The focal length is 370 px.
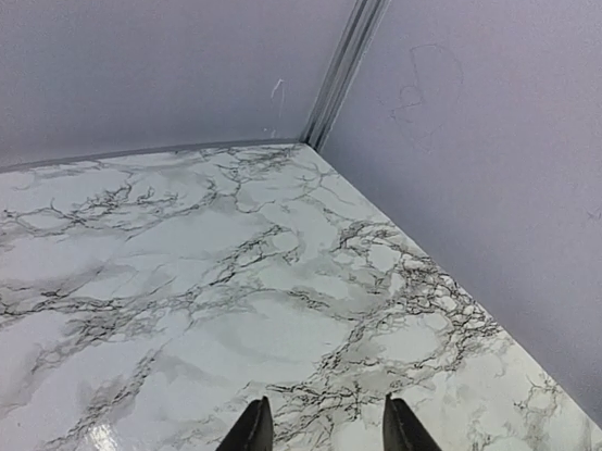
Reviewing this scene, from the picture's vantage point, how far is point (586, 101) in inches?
12.87

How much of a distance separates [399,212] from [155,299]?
1.316 ft

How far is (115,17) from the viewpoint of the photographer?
0.332 metres

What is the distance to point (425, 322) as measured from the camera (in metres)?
0.371

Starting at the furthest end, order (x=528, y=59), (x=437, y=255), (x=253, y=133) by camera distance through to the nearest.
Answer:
(x=253, y=133)
(x=437, y=255)
(x=528, y=59)

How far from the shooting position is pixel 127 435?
7.72 inches

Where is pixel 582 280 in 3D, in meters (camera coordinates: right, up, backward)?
(0.354, -0.071, -0.364)

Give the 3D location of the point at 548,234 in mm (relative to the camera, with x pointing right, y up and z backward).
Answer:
(314, -11, -394)

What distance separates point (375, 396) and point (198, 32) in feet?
1.474

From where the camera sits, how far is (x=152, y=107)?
443mm

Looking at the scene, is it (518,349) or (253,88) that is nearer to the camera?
(518,349)

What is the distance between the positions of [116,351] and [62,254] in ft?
0.367

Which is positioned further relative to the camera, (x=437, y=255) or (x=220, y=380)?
(x=437, y=255)

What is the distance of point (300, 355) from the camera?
0.293 metres

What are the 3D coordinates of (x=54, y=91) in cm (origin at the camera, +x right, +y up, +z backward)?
(-28.8, 15.3, -34.3)

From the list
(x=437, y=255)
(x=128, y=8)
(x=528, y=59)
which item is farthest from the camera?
(x=437, y=255)

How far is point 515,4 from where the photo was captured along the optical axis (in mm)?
361

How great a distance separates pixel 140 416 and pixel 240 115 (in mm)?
448

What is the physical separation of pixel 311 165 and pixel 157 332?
1.198 ft

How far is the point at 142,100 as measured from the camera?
0.427 metres

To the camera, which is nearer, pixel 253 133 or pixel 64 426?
pixel 64 426

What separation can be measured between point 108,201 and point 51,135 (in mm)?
134

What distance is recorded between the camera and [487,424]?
11.09 inches
